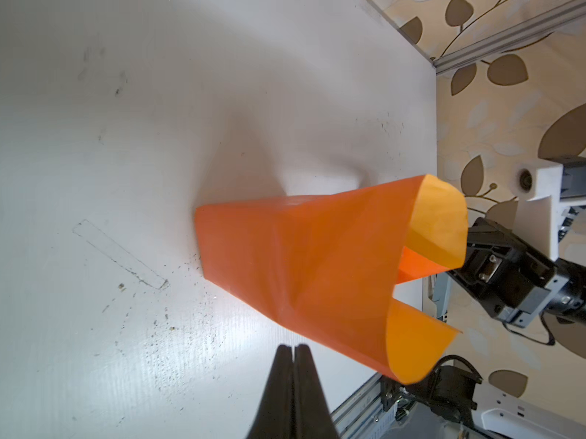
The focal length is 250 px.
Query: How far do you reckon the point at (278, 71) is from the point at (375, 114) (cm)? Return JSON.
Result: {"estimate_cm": 25.5}
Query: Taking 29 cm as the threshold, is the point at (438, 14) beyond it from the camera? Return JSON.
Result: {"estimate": true}
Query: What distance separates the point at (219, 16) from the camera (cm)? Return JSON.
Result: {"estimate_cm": 27.9}
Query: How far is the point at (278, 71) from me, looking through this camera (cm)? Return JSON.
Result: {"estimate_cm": 33.7}
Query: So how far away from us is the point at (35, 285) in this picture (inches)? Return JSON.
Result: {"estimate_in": 7.2}
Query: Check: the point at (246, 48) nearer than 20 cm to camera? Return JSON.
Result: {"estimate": false}
